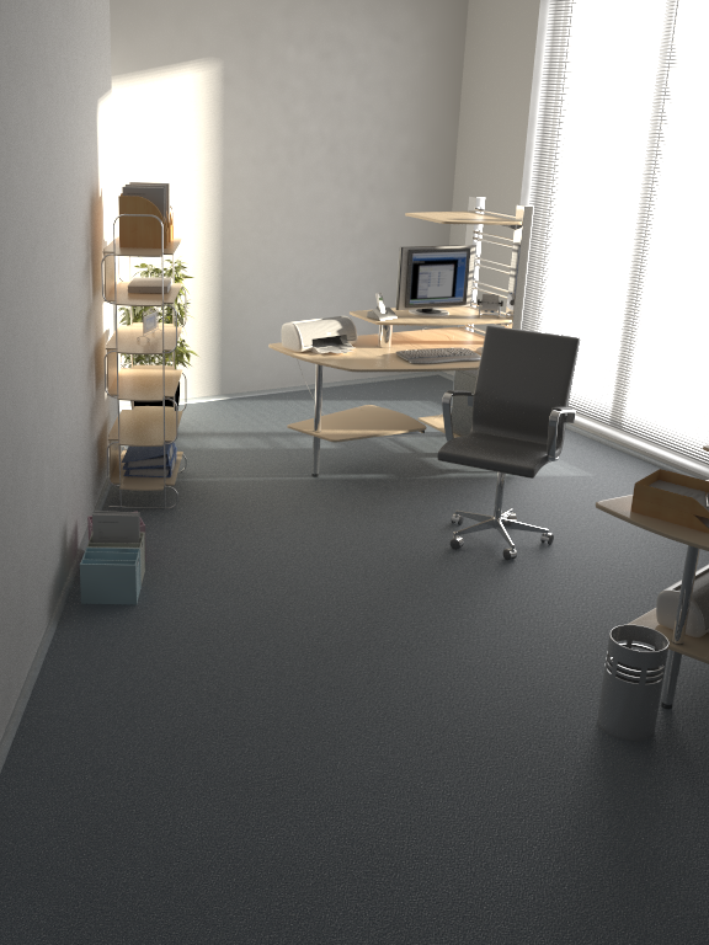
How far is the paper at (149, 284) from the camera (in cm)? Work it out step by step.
Edges: (128, 286), (171, 285)
Physical span ≈ 23.4 cm
Span in the image = √((171 - 128)² + (286 - 285)²) = 43 px
Focal length ≈ 1090 px
Distance from the camera = focal length × physical span / span in the image = 1090 × 23.4 / 43 = 593.2 cm
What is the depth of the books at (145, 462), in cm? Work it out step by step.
Edges: (121, 460), (175, 460)
Physical span ≈ 30.4 cm
Span in the image = 175 - 121 = 54 px
Distance from the camera = focal length × physical span / span in the image = 1090 × 30.4 / 54 = 613.6 cm
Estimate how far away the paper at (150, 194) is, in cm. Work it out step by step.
Edges: (125, 185), (168, 214)
Physical span ≈ 27.8 cm
Span in the image = √((168 - 125)² + (214 - 185)²) = 52 px
Distance from the camera = focal length × physical span / span in the image = 1090 × 27.8 / 52 = 582.7 cm
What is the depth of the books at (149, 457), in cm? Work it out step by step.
Edges: (122, 456), (175, 457)
Physical span ≈ 29.7 cm
Span in the image = √((175 - 122)² + (457 - 456)²) = 53 px
Distance from the camera = focal length × physical span / span in the image = 1090 × 29.7 / 53 = 610.8 cm
